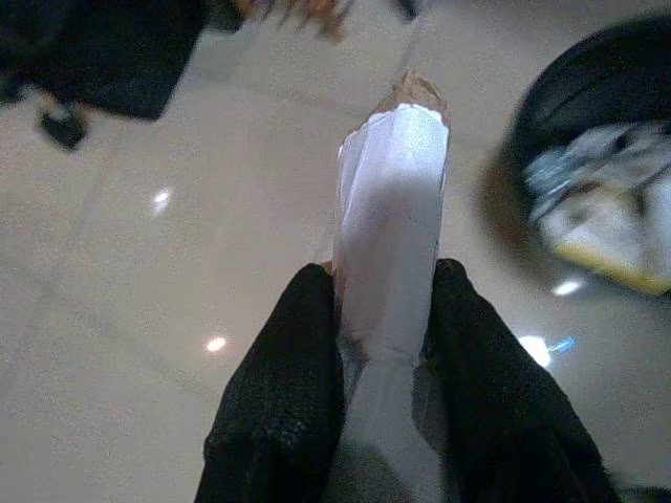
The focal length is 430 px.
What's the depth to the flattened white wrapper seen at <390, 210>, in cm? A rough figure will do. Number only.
8
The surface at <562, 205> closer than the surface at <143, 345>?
yes
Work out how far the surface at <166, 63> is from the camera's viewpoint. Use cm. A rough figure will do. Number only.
82
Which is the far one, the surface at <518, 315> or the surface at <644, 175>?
surface at <518, 315>
